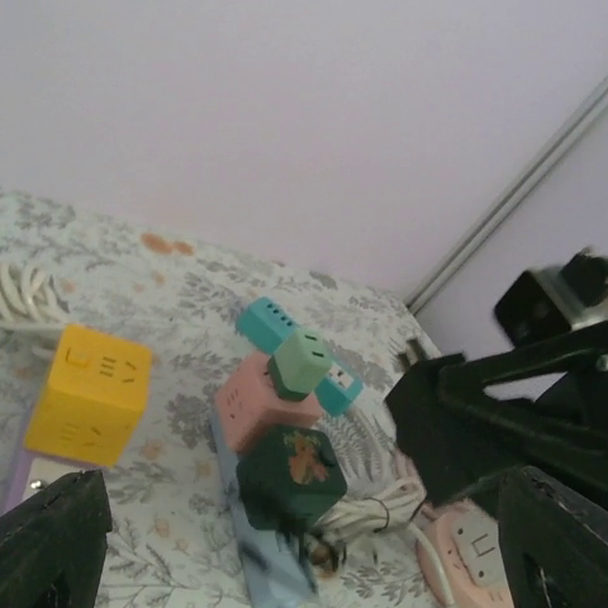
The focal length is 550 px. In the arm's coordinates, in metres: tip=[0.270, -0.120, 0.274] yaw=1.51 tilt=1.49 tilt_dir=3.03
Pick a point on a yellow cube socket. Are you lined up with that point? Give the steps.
Yellow cube socket: pixel (93, 402)
Going straight down, the gripper lands: below the picture
Offset right in the picture ~ -0.028 m
Offset up in the picture ~ 0.181 m
Picture right, in the arm's axes = (cos(yaw), sin(yaw)) = (cos(1.51), sin(1.51)) = (0.061, 0.998)
Picture up, in the arm's axes = (-sin(yaw), cos(yaw)) = (-0.998, 0.061)
Move = offset right * picture right + offset up * picture up = -0.028 * (0.061, 0.998) + 0.181 * (-0.998, 0.061) = (-0.182, -0.017) m
Target = tip + move = (0.270, -0.120) + (-0.182, -0.017) = (0.088, -0.137) m
Length of the move = sqrt((-0.182)**2 + (-0.017)**2) = 0.183 m
Lined up (within 0.02 m)? 0.183 >= 0.02, so no
